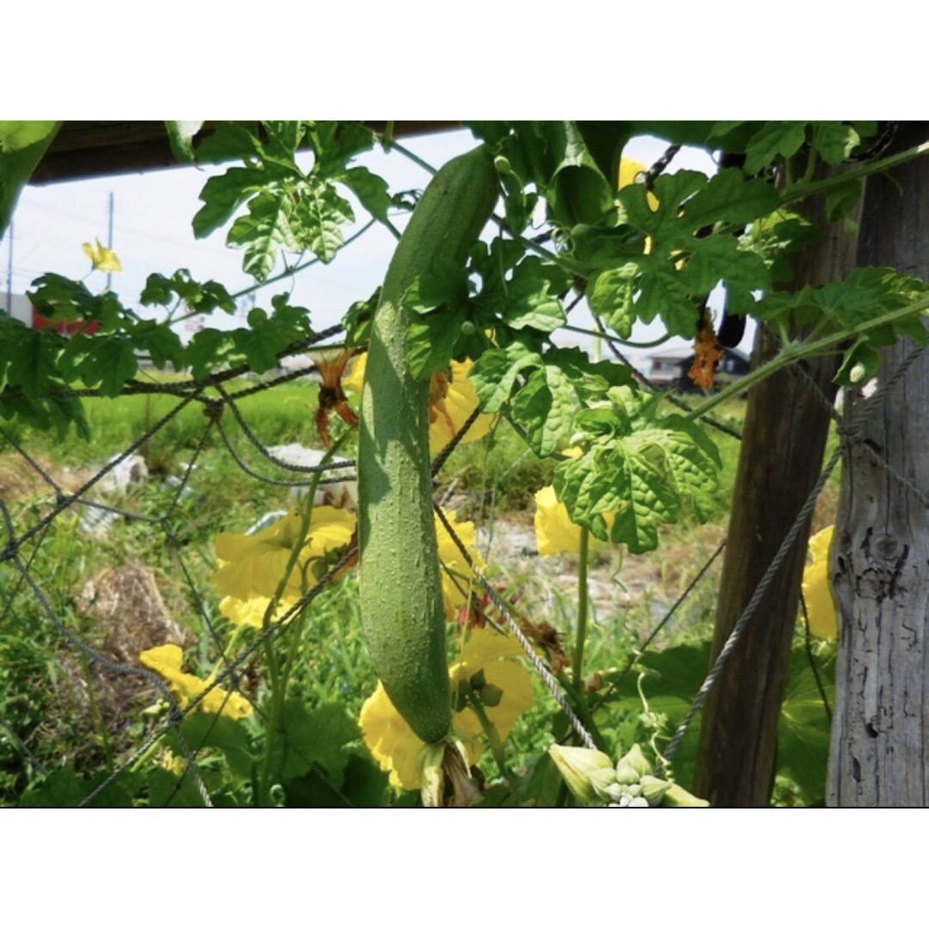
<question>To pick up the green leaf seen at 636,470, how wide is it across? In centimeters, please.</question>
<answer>approximately 7.4 cm</answer>
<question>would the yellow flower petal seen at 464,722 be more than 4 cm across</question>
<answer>yes</answer>
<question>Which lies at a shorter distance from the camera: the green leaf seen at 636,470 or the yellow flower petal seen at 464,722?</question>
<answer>the green leaf</answer>
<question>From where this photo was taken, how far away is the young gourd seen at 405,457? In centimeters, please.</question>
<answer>approximately 82.9 cm</answer>
